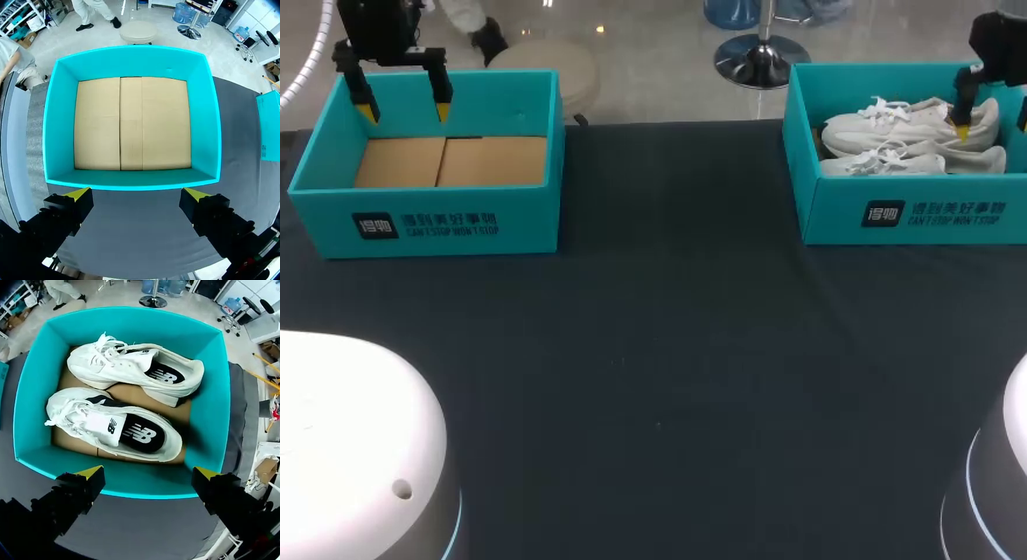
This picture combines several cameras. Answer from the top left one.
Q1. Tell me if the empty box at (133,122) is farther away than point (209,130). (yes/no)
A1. yes

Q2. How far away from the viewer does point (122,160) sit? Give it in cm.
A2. 34.1

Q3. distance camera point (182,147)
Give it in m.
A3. 0.347

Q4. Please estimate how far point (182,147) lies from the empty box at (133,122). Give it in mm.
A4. 161

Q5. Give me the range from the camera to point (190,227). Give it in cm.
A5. 34.4

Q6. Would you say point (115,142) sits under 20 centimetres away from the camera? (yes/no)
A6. no

